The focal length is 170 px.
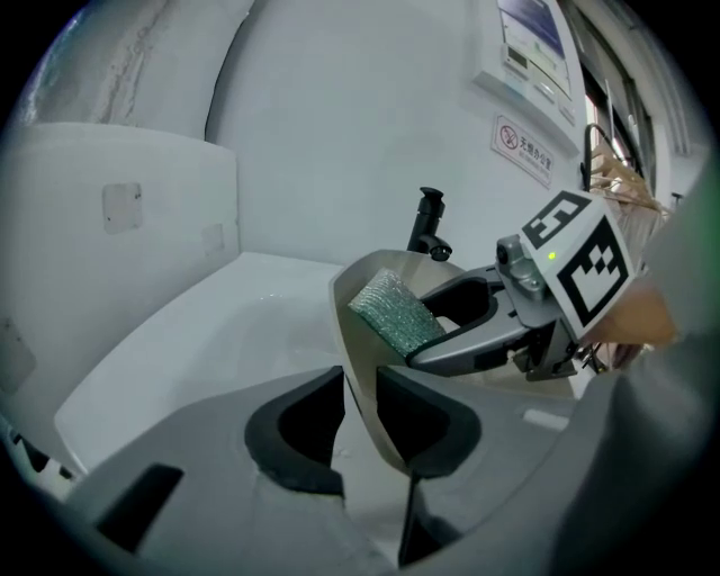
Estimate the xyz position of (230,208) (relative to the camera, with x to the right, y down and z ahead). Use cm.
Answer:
(-28.5, -16.6, 29.8)

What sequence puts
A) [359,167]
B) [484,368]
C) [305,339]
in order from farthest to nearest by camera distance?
[359,167]
[305,339]
[484,368]

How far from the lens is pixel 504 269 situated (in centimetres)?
12.3

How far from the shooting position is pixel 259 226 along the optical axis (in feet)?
1.15

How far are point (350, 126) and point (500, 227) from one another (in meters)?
0.44

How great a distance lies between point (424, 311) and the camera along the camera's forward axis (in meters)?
0.18

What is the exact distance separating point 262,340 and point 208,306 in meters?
0.10

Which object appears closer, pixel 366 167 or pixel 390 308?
pixel 390 308

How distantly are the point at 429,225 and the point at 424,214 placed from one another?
0.77 inches

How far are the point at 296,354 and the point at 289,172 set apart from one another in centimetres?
35.5

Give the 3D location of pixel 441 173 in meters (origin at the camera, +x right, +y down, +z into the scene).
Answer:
(0.177, -0.245, 0.315)

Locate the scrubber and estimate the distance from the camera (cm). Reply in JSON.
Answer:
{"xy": [394, 314], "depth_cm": 14.9}

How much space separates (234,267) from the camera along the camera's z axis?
0.29 metres

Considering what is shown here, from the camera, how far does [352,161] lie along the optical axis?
0.30m

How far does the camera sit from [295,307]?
265mm

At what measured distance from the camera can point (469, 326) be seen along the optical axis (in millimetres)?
116

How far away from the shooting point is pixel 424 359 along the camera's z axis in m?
0.12
